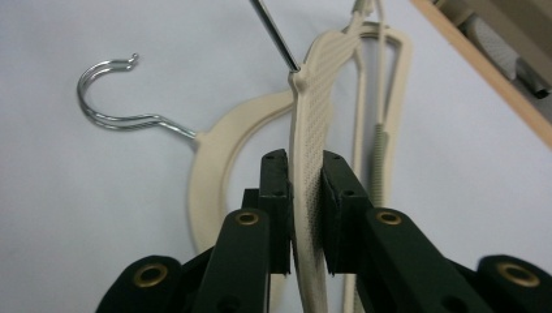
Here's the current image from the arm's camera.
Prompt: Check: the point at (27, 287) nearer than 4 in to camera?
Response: nope

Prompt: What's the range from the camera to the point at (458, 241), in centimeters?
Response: 20.3 cm

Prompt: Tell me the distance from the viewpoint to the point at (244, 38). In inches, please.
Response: 9.0 in

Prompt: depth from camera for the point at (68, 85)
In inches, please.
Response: 6.5 in

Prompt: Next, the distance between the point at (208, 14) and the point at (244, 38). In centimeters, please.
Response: 3.5 cm

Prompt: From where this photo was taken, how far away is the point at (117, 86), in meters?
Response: 0.176 m

